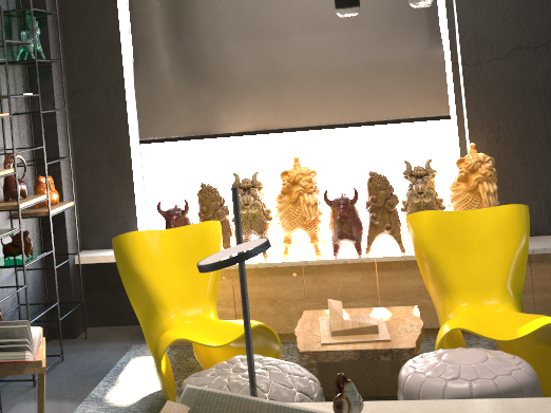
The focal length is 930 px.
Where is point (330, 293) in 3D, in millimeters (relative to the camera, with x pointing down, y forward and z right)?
(531, 6065, 340)

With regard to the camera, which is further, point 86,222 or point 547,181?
point 86,222

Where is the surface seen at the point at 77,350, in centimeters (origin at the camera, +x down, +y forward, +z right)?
(96, 635, -133)

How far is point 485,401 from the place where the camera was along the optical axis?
99.8 inches

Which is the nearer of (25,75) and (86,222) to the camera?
(25,75)

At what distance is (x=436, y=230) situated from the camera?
522cm

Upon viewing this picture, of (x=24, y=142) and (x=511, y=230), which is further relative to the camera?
(x=24, y=142)

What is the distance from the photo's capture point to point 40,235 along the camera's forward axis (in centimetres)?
652

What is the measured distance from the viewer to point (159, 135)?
21.9ft

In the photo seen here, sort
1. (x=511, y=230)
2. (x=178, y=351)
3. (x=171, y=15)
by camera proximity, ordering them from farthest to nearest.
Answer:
(x=171, y=15) → (x=178, y=351) → (x=511, y=230)

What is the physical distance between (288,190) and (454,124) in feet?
4.77

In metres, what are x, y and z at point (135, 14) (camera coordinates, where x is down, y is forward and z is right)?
(-1.37, 6.56, -1.00)

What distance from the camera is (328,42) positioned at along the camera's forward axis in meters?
6.44

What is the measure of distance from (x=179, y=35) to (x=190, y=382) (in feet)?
15.0

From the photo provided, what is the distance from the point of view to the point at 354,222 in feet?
19.5

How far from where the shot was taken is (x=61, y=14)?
260 inches

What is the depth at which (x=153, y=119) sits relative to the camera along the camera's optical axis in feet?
21.8

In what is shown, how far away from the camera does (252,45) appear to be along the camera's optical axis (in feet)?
21.3

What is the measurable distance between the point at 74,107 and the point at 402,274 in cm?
260

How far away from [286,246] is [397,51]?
1.55m

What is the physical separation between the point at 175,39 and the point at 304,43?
3.01 ft

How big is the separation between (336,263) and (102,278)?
1.85 meters

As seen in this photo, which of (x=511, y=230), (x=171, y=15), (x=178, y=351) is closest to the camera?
(x=511, y=230)
